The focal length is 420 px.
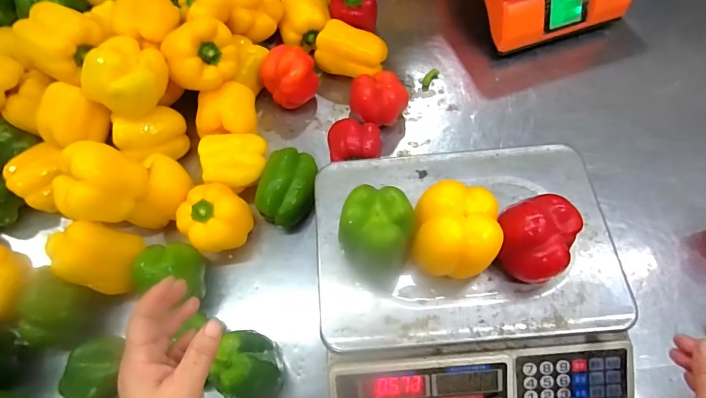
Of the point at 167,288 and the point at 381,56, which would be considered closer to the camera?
the point at 167,288

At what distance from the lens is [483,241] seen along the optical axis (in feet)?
1.26

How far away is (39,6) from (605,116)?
78.9 cm

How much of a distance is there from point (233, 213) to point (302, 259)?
11.5 cm

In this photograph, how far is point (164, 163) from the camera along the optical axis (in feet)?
1.82

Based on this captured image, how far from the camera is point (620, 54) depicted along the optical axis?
67.7cm

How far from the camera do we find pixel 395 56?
712mm

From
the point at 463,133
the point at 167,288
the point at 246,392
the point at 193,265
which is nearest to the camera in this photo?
the point at 167,288

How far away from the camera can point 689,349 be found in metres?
0.36

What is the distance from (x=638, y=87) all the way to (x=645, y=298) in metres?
0.33

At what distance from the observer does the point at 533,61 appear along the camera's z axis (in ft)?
2.26

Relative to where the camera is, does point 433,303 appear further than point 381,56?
No

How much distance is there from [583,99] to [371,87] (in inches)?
13.22

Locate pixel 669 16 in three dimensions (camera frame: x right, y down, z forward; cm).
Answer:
(53.1, -30.5, 69.7)

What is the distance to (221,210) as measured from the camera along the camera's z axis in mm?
519

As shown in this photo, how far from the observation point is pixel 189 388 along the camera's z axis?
31.3 cm

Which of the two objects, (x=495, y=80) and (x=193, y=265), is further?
(x=495, y=80)

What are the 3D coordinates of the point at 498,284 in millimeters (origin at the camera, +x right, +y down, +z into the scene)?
(156, 91, 444)

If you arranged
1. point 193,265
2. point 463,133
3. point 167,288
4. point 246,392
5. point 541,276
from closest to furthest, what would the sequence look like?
point 167,288 → point 541,276 → point 246,392 → point 193,265 → point 463,133

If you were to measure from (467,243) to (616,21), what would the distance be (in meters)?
0.57

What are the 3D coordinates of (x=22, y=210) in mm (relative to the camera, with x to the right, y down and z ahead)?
(-479, 17, 599)

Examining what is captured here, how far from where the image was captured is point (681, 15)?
692 millimetres

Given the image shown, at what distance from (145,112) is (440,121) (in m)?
0.42
